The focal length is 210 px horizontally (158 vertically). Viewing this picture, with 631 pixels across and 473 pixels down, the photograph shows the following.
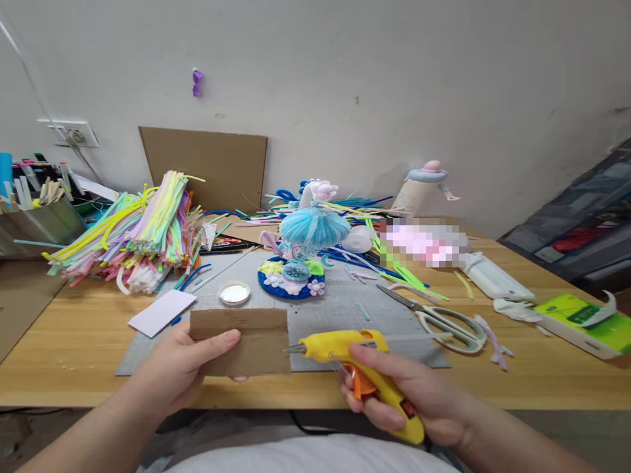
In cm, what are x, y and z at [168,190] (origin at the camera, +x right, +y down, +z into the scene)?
(-33.8, -14.2, 41.7)

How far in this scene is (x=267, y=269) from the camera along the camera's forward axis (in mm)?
398

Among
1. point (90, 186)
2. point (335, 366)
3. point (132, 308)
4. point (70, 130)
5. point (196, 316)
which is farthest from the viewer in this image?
point (90, 186)

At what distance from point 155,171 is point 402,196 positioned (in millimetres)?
700

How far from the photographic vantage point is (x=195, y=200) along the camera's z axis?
1.801 ft

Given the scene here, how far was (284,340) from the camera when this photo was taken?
209 millimetres

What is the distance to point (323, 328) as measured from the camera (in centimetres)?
34.5

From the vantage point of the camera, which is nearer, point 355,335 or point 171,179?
point 355,335

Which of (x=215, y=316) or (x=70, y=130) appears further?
(x=70, y=130)

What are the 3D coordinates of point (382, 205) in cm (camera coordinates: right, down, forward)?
(19.3, -12.5, 70.8)

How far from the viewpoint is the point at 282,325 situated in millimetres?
212

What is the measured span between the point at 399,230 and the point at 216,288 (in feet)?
1.757

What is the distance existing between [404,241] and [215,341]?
1.960 feet

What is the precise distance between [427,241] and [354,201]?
0.789 ft

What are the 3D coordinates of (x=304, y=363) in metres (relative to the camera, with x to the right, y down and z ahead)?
(-0.013, 0.174, 0.219)

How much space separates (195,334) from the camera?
190mm

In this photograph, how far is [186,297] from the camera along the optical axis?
325mm

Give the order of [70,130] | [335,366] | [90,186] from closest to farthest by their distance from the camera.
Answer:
1. [335,366]
2. [70,130]
3. [90,186]

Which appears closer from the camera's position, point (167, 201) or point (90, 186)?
point (167, 201)

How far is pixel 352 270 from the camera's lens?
1.568ft

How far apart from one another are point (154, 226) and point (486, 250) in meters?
0.842

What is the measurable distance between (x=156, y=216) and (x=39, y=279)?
291 millimetres

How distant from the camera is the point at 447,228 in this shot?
65.6cm
